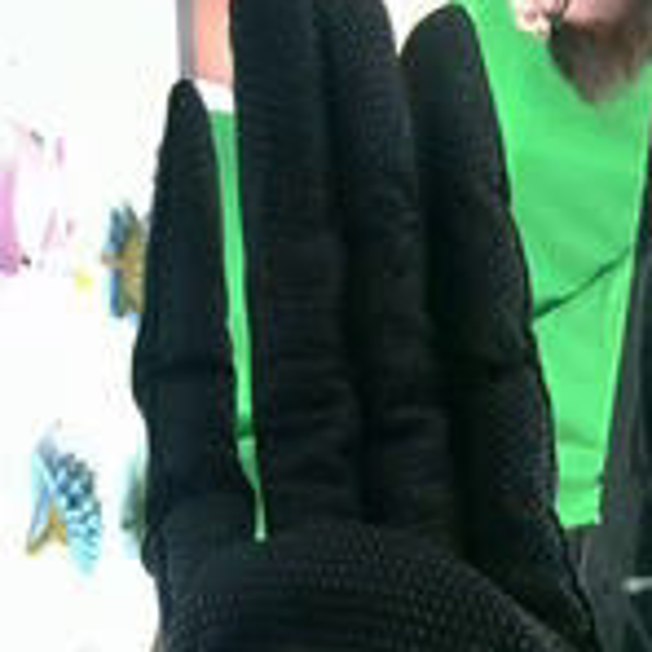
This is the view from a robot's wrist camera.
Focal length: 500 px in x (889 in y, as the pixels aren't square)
Question: whats closer to the camera the spot at pixel x=77, y=262 or the spot at pixel x=33, y=266
Answer: Measured from the camera, the closer of the spot at pixel x=77, y=262 and the spot at pixel x=33, y=266 is the spot at pixel x=33, y=266.

Question: Work out how far the spot at pixel x=11, y=222 is from the camera's viewpoint. Use centimetres.
Answer: The camera is separated from the spot at pixel x=11, y=222 by 20.0 centimetres.

Question: I'd like the distance from the camera to the spot at pixel x=63, y=279. Use centimetres.
Answer: The distance from the camera to the spot at pixel x=63, y=279 is 23.7 centimetres.

Question: Determine the distance from the spot at pixel x=77, y=262 to the spot at pixel x=33, y=266. Use centimetres.
Answer: The 3D distance between the spot at pixel x=77, y=262 and the spot at pixel x=33, y=266 comes to 3.5 centimetres.

Question: Tell me the distance between the spot at pixel x=63, y=279 and the spot at pixel x=11, y=222. Use centimetres.
Answer: The spot at pixel x=63, y=279 and the spot at pixel x=11, y=222 are 3.9 centimetres apart.

